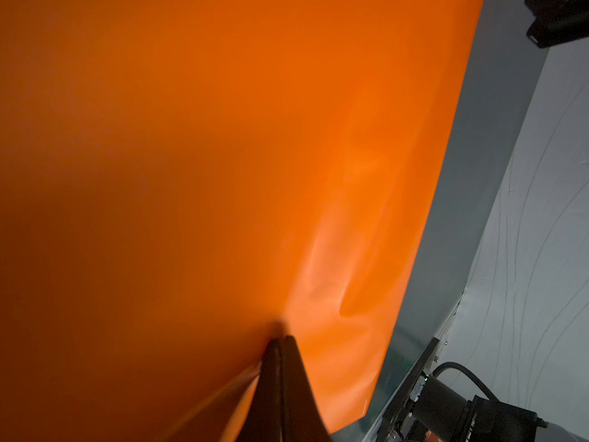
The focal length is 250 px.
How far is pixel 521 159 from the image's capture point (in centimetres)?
48.4

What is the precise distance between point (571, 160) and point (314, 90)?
0.603m

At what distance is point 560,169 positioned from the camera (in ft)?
1.499

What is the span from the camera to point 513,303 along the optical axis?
54.3 cm

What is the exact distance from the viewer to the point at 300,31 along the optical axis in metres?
0.057

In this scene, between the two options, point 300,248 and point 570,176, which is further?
point 570,176

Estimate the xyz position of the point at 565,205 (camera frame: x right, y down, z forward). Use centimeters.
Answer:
(47.2, -2.6, 46.3)

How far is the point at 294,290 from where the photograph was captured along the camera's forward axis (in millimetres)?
95

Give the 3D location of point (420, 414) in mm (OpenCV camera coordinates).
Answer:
(178, 256, 371)

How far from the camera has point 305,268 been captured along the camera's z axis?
0.313 feet

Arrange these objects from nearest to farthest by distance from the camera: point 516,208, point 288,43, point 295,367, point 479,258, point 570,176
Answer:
point 288,43, point 295,367, point 570,176, point 516,208, point 479,258

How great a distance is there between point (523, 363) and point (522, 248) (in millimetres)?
230

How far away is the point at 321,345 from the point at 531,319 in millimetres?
628

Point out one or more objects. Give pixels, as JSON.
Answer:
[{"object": "paper", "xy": [198, 172]}]

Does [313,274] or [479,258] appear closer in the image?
[313,274]

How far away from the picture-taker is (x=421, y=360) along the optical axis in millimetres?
411

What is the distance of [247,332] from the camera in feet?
0.277

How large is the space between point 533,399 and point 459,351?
0.134m
